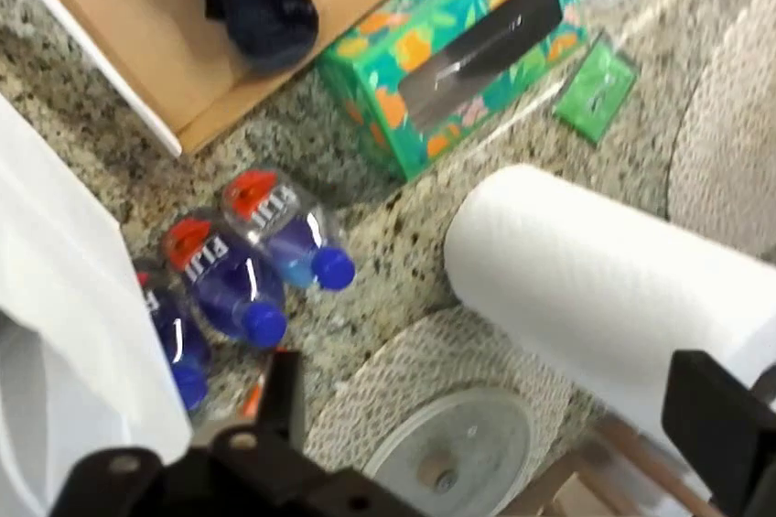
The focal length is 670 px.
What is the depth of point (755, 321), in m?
0.414
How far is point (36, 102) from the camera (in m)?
0.516
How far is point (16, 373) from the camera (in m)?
0.466
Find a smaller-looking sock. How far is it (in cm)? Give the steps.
Location: (264, 9)
Endpoints: (226, 26), (317, 26)
Apparent span = 317 - 226 = 91 px
Real span ≈ 7.0 cm
Distance from the camera = focal length · real span / apparent span = 670 · 7.0 / 91 = 51.5 cm
